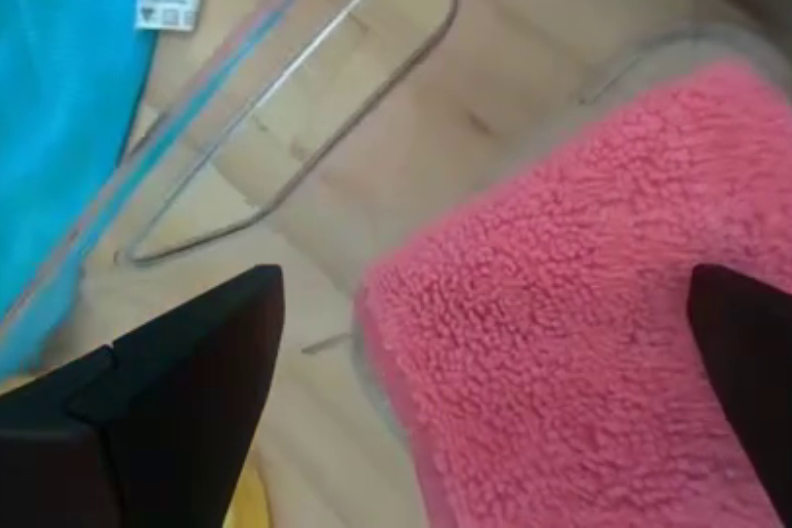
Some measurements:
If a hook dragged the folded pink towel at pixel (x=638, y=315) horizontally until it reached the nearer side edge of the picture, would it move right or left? Right.
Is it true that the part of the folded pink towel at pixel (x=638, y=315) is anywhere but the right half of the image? No.
